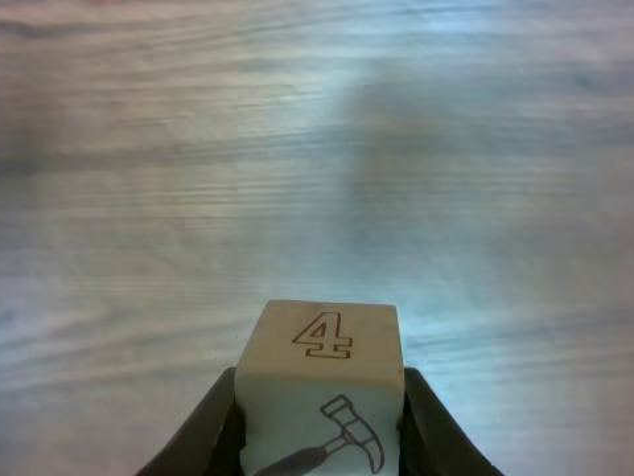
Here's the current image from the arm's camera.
By my estimate, the tabletop @ (296, 159) is 8.0 in from the camera.
The distance between the lens and the surface at (324, 193) is 8.1 in.
The camera sees the surface at (77, 397) at a depth of 10.9 in.
From where the picture was taken, the surface at (285, 337) is about 3.6 in away.
The surface at (373, 180) lies at roughly 7.9 in from the camera.
The direct distance between the surface at (324, 193) and the tabletop @ (296, 159) works out to 0.8 in.
From the viewpoint of this photo, the surface at (288, 21) is 7.3 in away.
From the lens, the surface at (182, 232) is about 8.9 in away.
